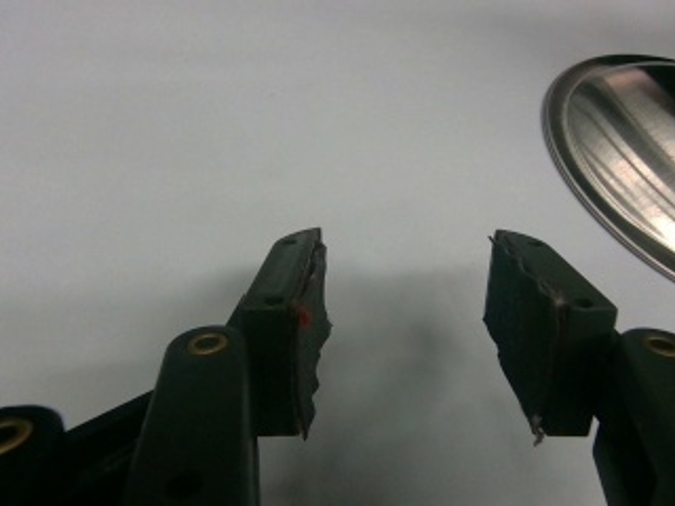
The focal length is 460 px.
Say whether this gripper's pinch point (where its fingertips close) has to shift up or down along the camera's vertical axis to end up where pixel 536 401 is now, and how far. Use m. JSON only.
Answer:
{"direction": "down", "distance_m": 0.021}

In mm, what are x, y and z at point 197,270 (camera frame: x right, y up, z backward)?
(-38, -5, -126)

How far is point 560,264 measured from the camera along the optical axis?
7.6 centimetres

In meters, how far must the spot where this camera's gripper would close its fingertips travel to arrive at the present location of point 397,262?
0.023

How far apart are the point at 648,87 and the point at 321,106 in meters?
0.147

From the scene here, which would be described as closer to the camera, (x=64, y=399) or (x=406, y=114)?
(x=64, y=399)

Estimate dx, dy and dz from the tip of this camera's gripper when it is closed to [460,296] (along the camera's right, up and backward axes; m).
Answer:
(0.018, -0.010, -0.018)

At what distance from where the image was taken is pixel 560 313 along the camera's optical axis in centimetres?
6.4

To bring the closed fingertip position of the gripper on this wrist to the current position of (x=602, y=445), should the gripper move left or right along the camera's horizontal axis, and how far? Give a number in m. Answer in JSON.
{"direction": "right", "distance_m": 0.021}

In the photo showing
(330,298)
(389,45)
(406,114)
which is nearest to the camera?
(330,298)

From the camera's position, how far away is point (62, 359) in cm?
10.9

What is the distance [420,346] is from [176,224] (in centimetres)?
7.7

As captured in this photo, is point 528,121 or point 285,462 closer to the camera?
point 285,462

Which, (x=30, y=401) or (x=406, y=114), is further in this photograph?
(x=406, y=114)

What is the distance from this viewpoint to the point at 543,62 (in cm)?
20.6

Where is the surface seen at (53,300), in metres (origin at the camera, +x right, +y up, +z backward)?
(-0.070, -0.012, -0.117)

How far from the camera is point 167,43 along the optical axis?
0.607 ft

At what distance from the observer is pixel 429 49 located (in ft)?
0.663

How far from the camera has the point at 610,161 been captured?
0.534ft

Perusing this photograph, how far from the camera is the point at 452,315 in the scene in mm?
125

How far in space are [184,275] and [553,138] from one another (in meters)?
0.141

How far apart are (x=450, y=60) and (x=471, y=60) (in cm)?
1.0

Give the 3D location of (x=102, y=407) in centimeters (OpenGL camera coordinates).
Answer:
(-5.2, -3.4, -10.3)

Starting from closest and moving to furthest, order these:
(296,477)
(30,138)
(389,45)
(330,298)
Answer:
(296,477) < (330,298) < (30,138) < (389,45)

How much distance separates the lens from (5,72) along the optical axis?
16.5cm

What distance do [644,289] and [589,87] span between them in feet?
0.328

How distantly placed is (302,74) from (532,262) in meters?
0.135
